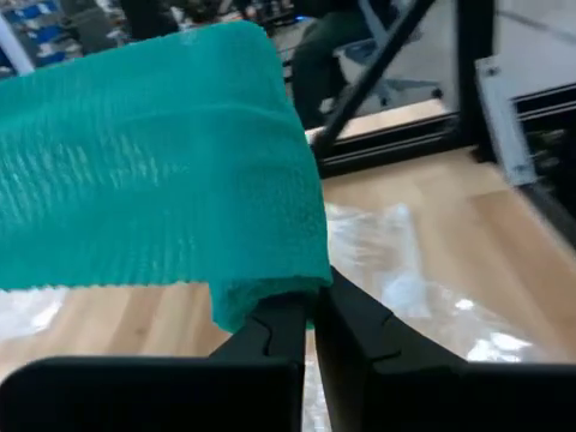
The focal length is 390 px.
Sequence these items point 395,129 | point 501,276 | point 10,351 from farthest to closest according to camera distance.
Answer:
point 395,129 → point 10,351 → point 501,276

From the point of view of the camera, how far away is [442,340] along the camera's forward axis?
1.023 feet

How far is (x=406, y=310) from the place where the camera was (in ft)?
1.131

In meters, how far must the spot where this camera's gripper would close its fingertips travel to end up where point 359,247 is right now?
0.326

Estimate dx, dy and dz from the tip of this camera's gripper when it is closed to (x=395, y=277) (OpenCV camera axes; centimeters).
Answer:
(9.8, 4.0, 26.9)

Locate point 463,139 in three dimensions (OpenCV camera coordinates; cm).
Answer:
(23.3, -10.1, 52.7)

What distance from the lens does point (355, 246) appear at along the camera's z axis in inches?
16.95

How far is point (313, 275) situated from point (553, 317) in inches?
11.66

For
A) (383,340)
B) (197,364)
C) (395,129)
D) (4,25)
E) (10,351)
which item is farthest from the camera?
(4,25)

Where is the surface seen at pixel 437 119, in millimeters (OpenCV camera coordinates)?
(215, -139, 571)

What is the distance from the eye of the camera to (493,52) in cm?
46.1

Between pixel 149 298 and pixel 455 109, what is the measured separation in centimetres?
47.0

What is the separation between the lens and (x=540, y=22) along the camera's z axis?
10.156 feet

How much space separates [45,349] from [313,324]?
0.459 m

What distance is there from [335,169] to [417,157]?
113 mm

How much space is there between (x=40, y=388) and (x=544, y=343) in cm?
34.1

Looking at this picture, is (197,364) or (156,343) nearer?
(197,364)

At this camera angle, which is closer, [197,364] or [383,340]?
[197,364]

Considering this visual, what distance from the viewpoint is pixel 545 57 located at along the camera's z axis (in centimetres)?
257.4

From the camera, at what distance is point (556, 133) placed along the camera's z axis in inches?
20.35

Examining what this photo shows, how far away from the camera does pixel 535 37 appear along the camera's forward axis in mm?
2876

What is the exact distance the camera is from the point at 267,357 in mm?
60

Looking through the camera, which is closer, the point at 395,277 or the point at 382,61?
the point at 395,277

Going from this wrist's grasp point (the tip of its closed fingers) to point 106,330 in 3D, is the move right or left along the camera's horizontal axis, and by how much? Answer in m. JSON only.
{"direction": "left", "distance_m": 0.211}

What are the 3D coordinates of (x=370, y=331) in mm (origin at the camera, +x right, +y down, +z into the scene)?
(14, 20, 69)

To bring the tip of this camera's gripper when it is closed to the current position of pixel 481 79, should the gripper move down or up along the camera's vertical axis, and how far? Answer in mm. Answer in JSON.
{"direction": "up", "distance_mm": 180}
